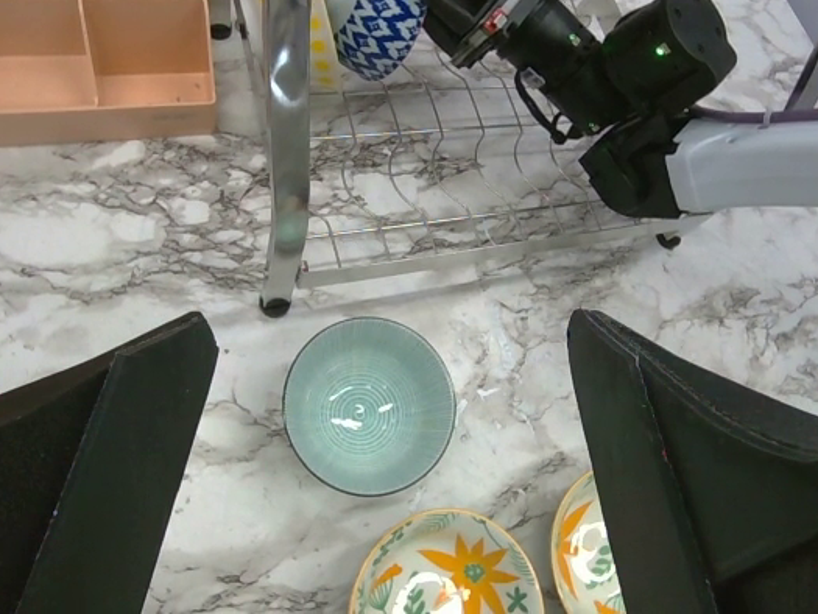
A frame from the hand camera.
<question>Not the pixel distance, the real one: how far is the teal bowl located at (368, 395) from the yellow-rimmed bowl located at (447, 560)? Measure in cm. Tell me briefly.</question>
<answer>Somewhere around 12.2 cm.</answer>
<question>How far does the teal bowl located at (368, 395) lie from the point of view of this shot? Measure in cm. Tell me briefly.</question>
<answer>I'd estimate 43.8 cm.</answer>
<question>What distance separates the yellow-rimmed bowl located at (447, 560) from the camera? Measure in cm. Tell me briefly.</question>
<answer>40.8 cm or so.</answer>
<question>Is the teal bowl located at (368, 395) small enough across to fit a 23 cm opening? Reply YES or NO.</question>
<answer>YES.</answer>
